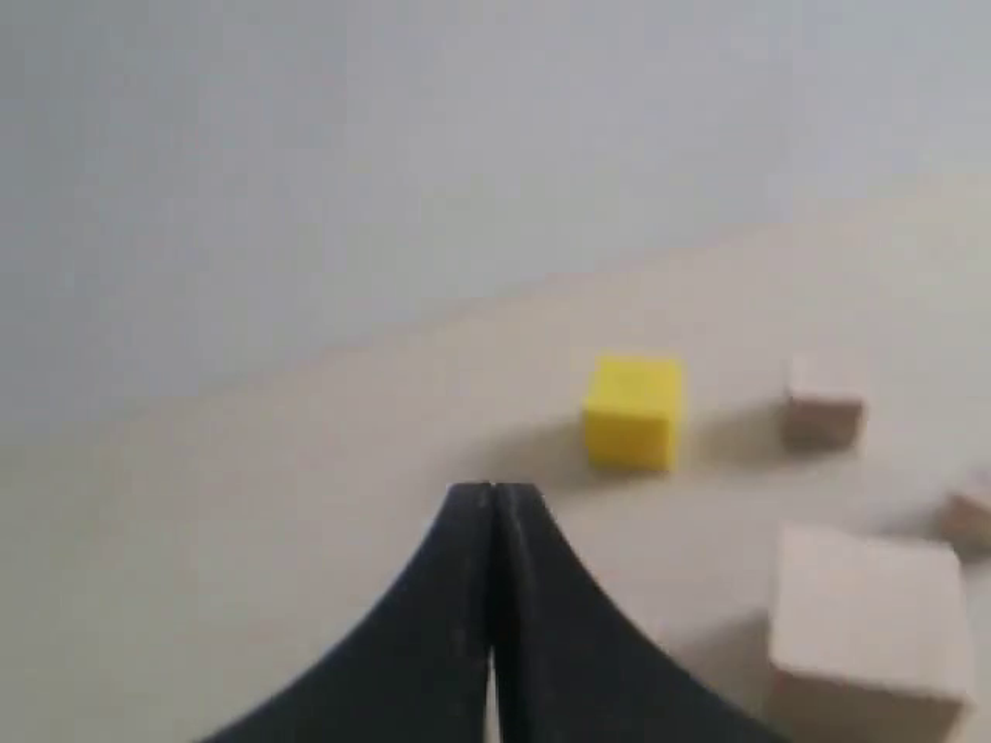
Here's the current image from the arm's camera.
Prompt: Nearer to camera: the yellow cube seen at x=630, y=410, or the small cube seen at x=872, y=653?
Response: The small cube.

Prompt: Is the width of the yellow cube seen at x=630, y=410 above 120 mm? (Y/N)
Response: N.

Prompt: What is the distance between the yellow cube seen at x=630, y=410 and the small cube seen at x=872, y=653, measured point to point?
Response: 0.203 m.

